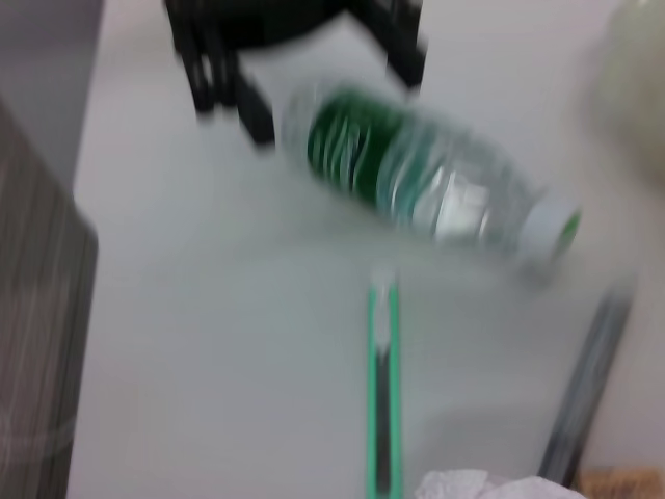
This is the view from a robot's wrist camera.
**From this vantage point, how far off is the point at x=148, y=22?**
roughly 61.2 centimetres

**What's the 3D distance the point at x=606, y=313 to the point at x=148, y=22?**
roughly 50.4 centimetres

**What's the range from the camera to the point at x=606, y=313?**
roughly 30.9 centimetres

